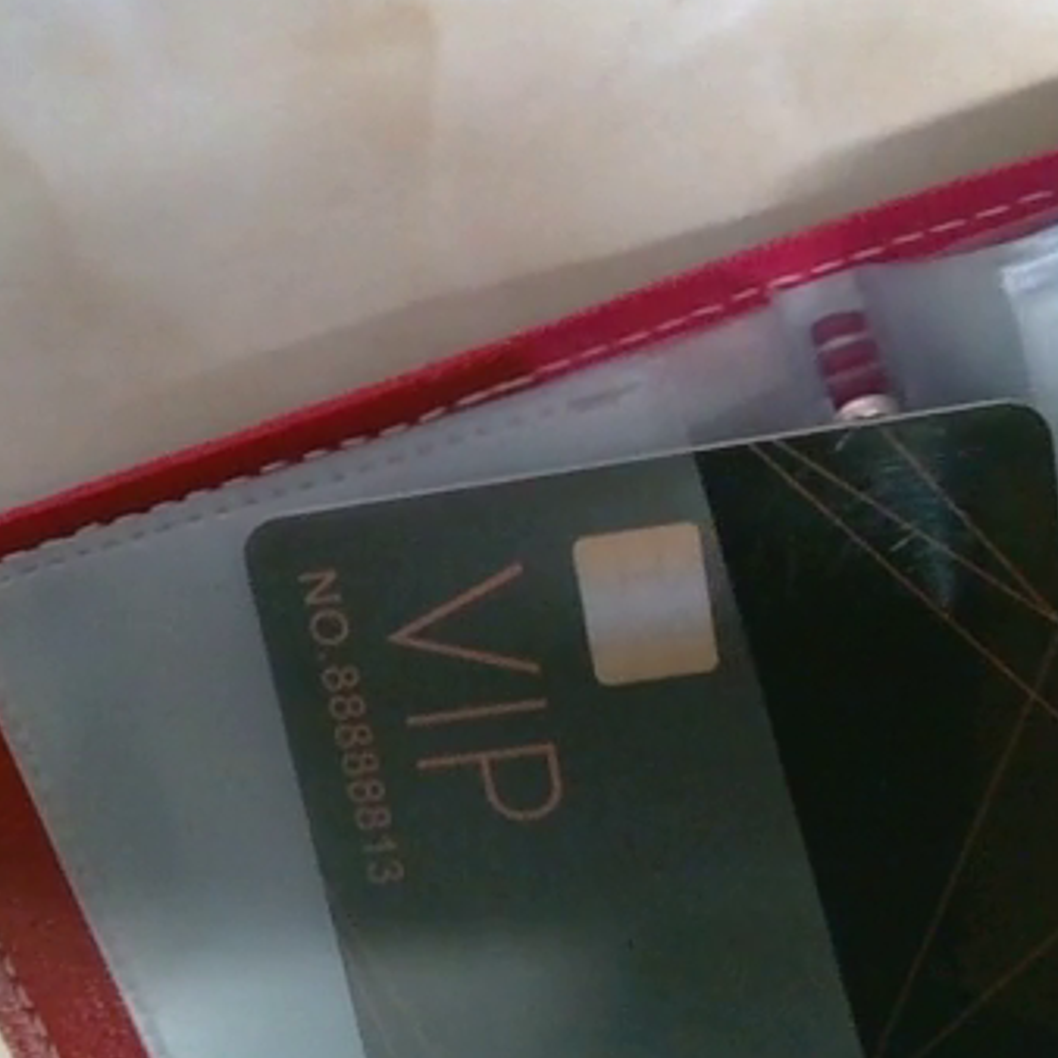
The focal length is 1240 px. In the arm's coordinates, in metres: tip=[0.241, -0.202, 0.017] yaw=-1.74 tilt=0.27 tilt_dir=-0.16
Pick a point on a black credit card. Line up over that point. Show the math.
Black credit card: pixel (712, 840)
Going straight down, the gripper lands at: (450, 860)
Gap right in the picture ≈ 0.019 m
Gap up in the picture ≈ 0.004 m
Picture right, in the arm's axes = (cos(yaw), sin(yaw)) = (cos(-1.74), sin(-1.74)) = (-0.168, -0.986)
Picture up, in the arm's axes = (-sin(yaw), cos(yaw)) = (0.986, -0.168)
Move = gap right × picture right + gap up × picture up = 0.019 × (-0.168, -0.986) + 0.004 × (0.986, -0.168) = (0.001, -0.019) m
New position = tip + move = (0.241, -0.202) + (0.001, -0.019) = (0.242, -0.221) m
Distance to move = √(0.001² + (-0.019)²) = 0.019 m
Already lined up (within 0.02 m)? 0.019 < 0.02, so yes
